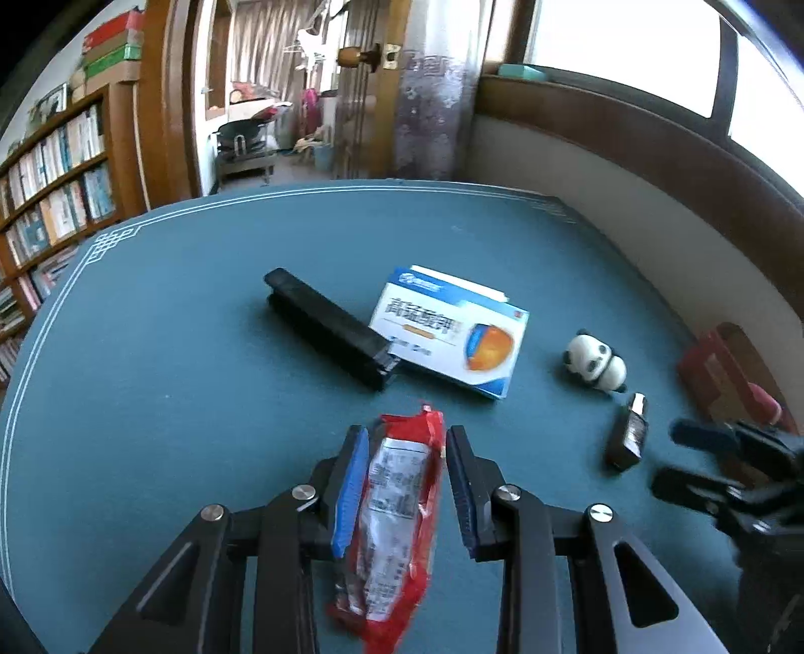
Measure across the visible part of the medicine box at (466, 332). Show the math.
Physical span ≈ 8.6 cm
Opposite edges: (380, 296), (519, 354)
Span in pixels = √((519 − 380)² + (354 − 296)²) = 151 px
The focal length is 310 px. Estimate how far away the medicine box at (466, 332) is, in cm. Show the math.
Distance from the camera = focal length × physical span ÷ span in pixels = 310 × 8.6 ÷ 151 = 17.7 cm
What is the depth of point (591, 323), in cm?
23.9
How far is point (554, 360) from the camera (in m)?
0.202
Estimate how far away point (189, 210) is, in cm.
27.8
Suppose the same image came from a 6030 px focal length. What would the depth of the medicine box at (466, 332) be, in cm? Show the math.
Distance from the camera = focal length × physical span ÷ span in pixels = 6030 × 8.6 ÷ 151 = 343.4 cm
